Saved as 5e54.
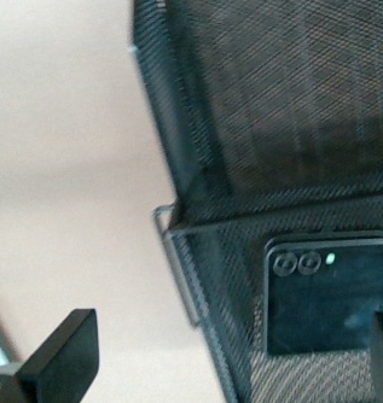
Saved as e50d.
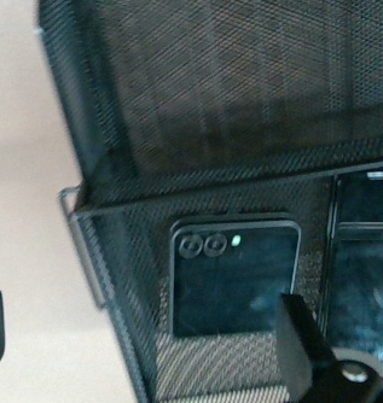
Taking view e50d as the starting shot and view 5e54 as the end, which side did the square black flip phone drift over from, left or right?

Left

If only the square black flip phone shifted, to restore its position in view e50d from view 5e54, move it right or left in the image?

Left

